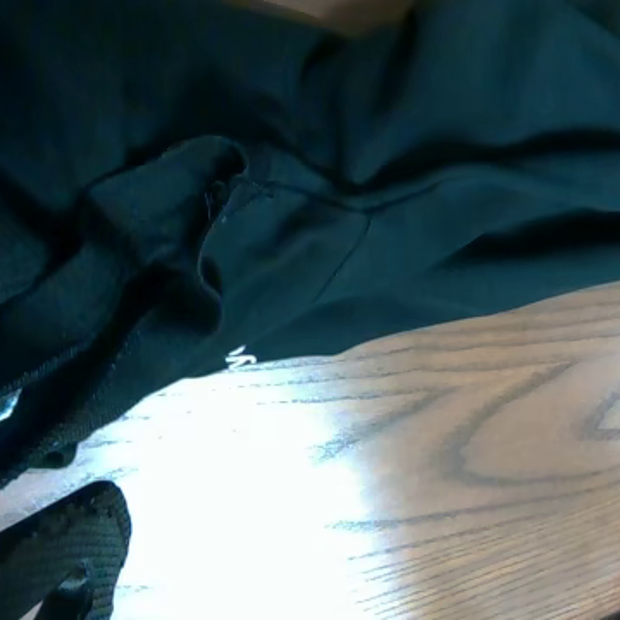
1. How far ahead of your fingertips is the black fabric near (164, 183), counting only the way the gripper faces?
12.6 cm
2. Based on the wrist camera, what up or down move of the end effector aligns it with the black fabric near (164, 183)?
Up 2.6 cm
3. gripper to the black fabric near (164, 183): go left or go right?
Left
